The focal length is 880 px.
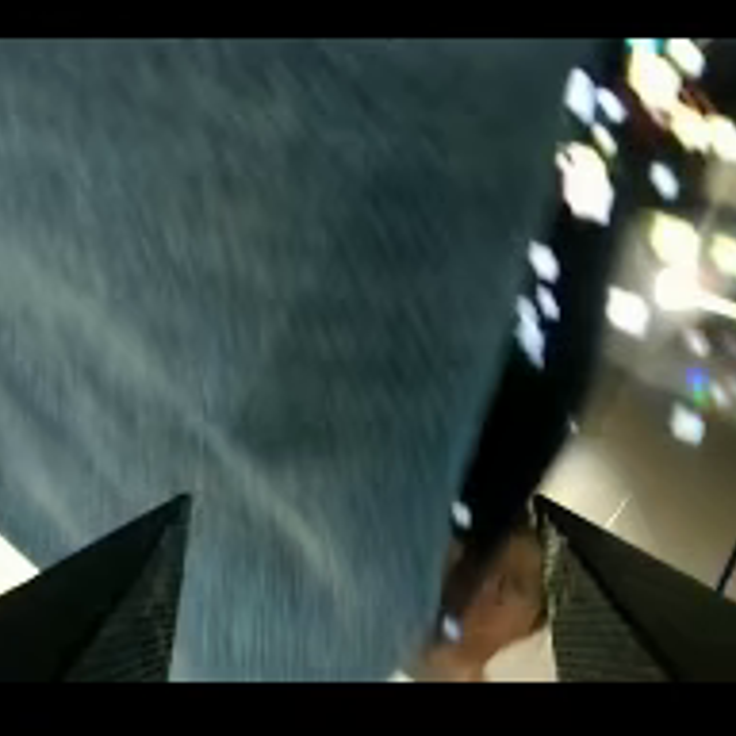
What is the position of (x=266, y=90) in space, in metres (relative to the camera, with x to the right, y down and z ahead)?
(-0.019, -0.053, 0.169)

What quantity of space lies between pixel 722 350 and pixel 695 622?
0.050 metres

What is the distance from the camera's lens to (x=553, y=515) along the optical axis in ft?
0.502

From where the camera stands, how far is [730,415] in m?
0.149

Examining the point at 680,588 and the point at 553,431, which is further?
the point at 553,431

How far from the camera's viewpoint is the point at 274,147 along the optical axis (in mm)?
175

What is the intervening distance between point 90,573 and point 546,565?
0.254 feet

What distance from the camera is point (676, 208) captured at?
0.136 m

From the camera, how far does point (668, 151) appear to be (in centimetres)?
13.3

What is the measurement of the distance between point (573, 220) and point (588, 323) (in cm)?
1.9

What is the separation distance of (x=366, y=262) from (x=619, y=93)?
60 millimetres

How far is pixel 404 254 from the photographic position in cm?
16.9

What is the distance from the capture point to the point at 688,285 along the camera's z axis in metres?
0.141

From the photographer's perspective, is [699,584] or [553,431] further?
[553,431]

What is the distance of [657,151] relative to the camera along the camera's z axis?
13.4 cm

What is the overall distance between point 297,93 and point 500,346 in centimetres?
6.0

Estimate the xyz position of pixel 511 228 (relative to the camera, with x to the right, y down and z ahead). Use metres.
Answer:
(0.025, -0.024, 0.153)

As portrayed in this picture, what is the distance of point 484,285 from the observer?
6.40 inches

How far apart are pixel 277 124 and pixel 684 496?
0.103 m

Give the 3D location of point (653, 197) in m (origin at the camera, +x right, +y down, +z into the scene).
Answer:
(0.043, -0.026, 0.137)
